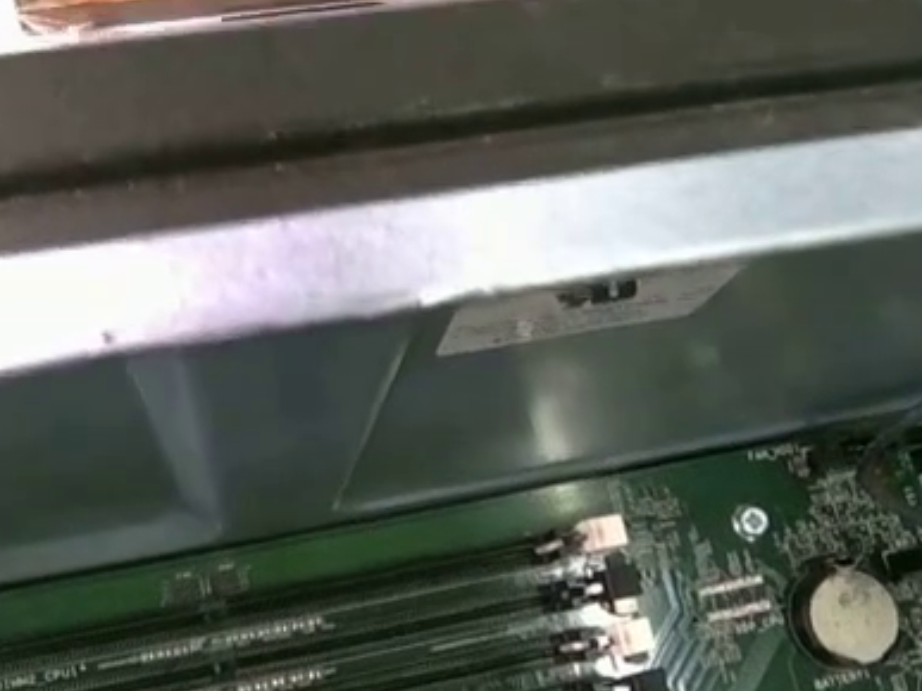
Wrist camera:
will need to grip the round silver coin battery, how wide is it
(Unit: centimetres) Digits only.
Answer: 2.1
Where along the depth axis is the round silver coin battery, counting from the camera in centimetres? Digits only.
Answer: 19.9
